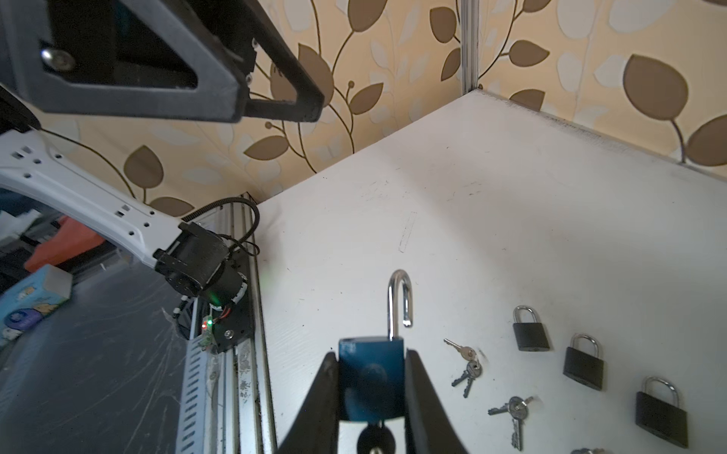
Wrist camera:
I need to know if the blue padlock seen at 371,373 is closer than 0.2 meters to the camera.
Yes.
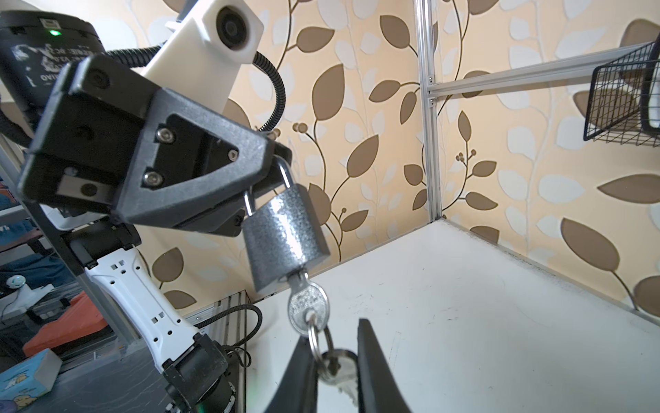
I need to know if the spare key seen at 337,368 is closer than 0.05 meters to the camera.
No.
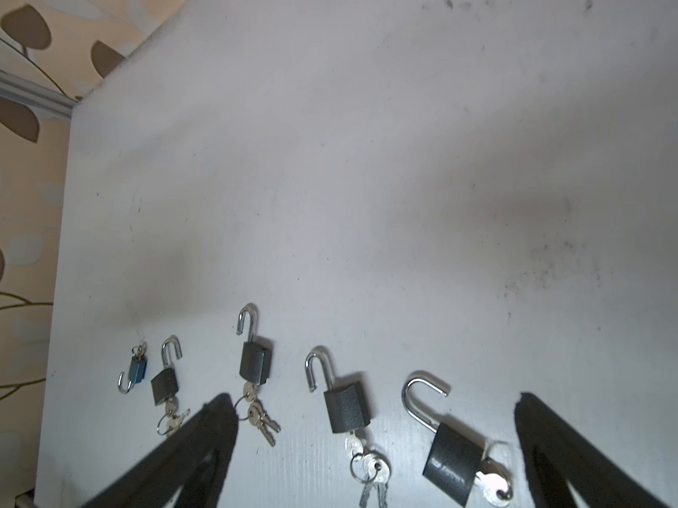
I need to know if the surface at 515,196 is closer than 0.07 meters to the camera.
No.
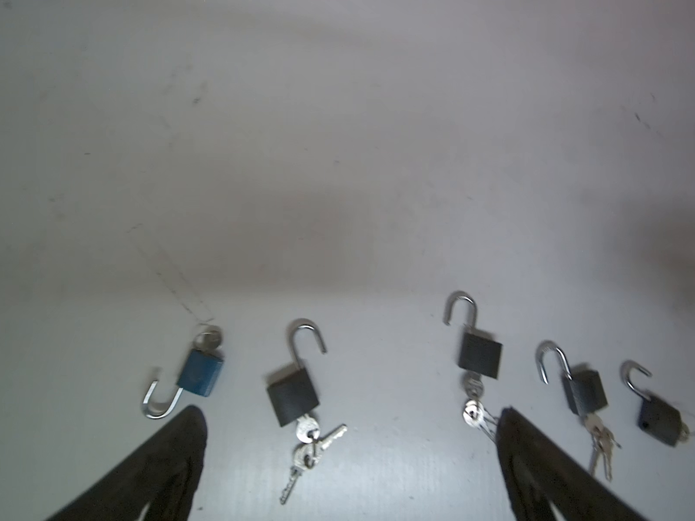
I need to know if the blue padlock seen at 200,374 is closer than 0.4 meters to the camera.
Yes.
